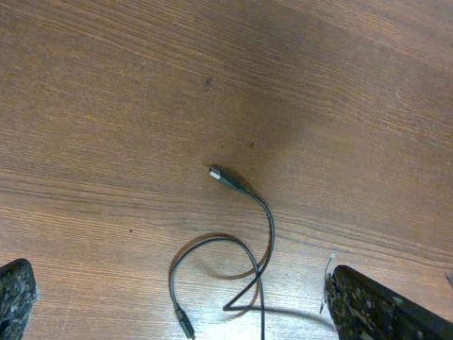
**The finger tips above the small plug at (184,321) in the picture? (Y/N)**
Y.

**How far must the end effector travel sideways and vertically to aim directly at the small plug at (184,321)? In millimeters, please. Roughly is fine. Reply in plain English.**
4 millimetres left and 241 millimetres down in the end effector's frame.

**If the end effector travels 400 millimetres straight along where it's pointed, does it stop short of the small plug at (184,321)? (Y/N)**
N.

